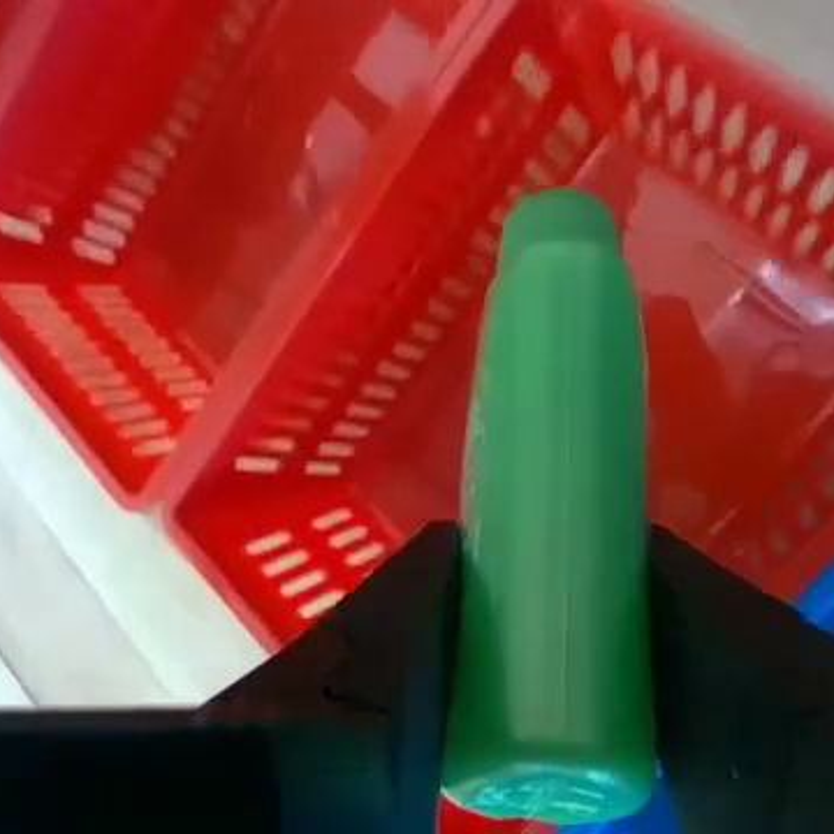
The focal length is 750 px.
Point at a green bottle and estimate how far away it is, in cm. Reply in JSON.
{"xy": [550, 744], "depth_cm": 7.8}
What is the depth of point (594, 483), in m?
0.09
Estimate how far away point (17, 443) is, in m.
0.28
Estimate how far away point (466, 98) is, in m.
0.15
